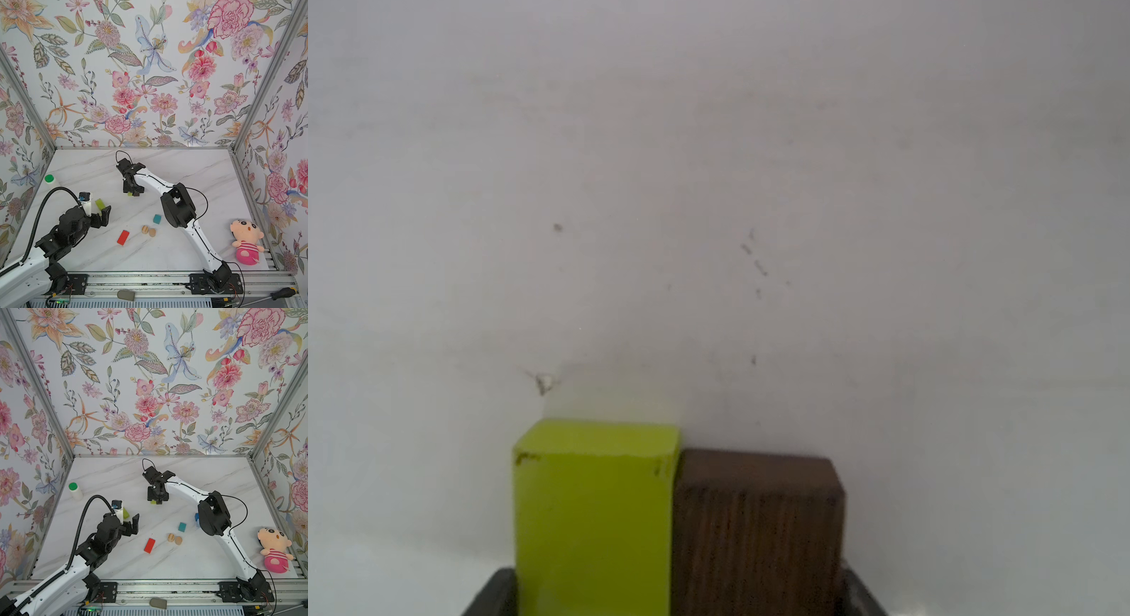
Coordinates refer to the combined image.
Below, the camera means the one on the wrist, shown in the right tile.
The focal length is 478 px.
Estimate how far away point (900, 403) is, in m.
0.092
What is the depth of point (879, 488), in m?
0.095
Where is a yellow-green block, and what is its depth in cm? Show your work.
Pixel: (595, 548)
Endpoints: (518, 590), (669, 596)
Span in pixels = sqrt((669 - 518)**2 + (596 - 590)**2) = 151 px
Physical span ~ 2.8 cm
Distance = focal length * physical span / span in pixels = 478 * 2.8 / 151 = 8.9 cm
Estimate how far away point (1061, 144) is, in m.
0.082
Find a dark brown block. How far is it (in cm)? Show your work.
Pixel: (758, 570)
Endpoints: (671, 609), (835, 615)
Span in pixels = sqrt((835 - 671)**2 + (615 - 609)**2) = 164 px
Physical span ~ 2.9 cm
Distance = focal length * physical span / span in pixels = 478 * 2.9 / 164 = 8.5 cm
